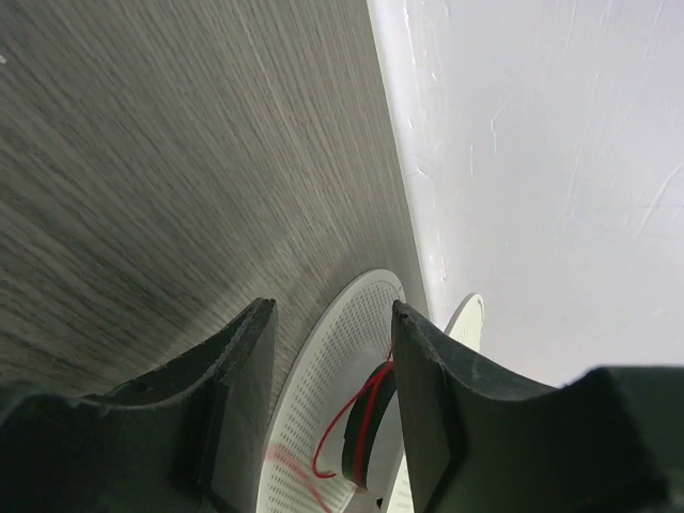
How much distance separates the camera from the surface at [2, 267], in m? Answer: around 0.089 metres
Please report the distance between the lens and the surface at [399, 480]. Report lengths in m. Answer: around 0.182 metres
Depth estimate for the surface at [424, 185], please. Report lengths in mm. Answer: around 342 millimetres
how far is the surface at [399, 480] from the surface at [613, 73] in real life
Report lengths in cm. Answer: around 22.4 centimetres
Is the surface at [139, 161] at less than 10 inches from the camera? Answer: yes
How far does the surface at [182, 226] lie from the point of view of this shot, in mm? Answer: around 129 millimetres
